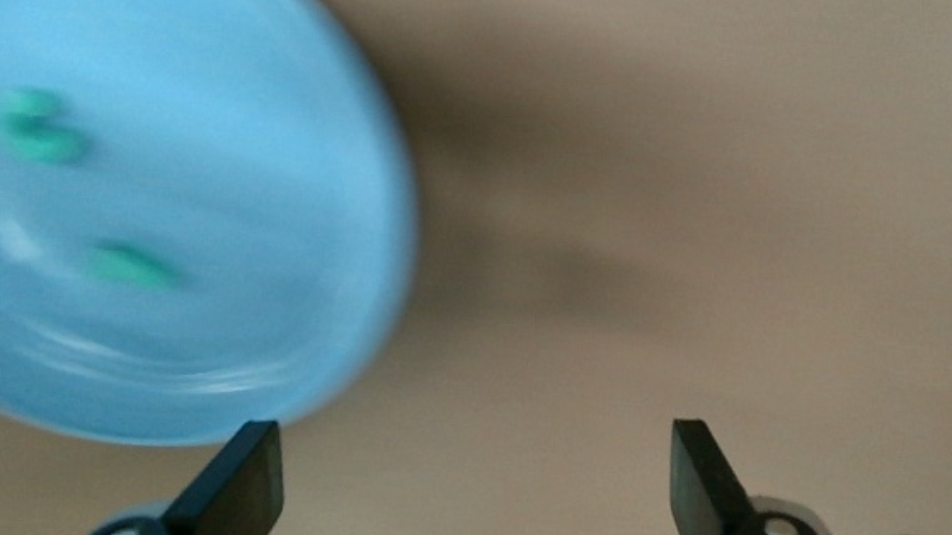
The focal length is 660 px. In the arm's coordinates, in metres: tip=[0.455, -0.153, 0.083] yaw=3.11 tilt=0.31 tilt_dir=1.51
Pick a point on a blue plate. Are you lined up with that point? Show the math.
Blue plate: pixel (194, 201)
Spot straight below the gripper: (493, 254)
Error right in the picture ≈ -0.106 m
Error up in the picture ≈ 0.026 m
Picture right, in the arm's axes = (cos(yaw), sin(yaw)) = (cos(3.11), sin(3.11)) = (-1.000, 0.032)
Picture up, in the arm's axes = (-sin(yaw), cos(yaw)) = (-0.032, -1.000)
Move = error right * picture right + error up * picture up = -0.106 * (-1.000, 0.032) + 0.026 * (-0.032, -1.000) = (0.105, -0.029) m
New position = tip + move = (0.455, -0.153) + (0.105, -0.029) = (0.560, -0.182) m
Distance to move = sqrt(0.105^2 + (-0.029)^2) = 0.109 m
Lined up (within 0.02 m)? 0.109 >= 0.02, so no
